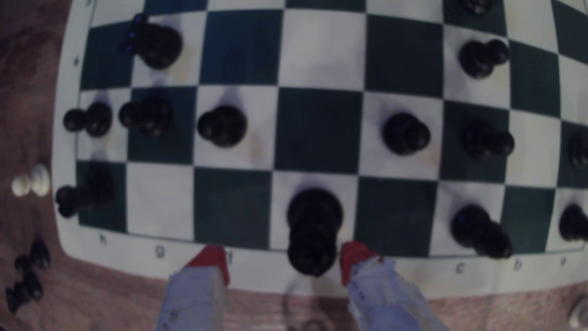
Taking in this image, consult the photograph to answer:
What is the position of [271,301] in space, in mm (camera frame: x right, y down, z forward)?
(-18, 63, 175)

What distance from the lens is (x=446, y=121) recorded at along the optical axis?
159 millimetres

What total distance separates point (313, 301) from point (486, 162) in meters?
0.11

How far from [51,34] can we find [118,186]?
109mm

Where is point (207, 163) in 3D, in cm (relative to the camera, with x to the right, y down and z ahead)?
(-4.5, -0.4, 16.6)

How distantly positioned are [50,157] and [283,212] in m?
0.14

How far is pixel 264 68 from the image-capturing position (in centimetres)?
15.8

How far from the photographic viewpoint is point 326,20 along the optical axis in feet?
0.50

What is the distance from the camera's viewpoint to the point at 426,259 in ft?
0.55

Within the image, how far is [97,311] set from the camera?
0.18 m

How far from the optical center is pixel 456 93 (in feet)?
0.51

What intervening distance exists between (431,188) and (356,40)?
0.07 metres

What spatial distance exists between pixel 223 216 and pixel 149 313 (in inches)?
3.06

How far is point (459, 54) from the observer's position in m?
0.15

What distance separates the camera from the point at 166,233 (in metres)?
0.17

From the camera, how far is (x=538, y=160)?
159 mm

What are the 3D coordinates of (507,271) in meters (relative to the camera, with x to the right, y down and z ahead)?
(0.105, 0.052, 0.169)

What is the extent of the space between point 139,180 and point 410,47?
5.57 inches
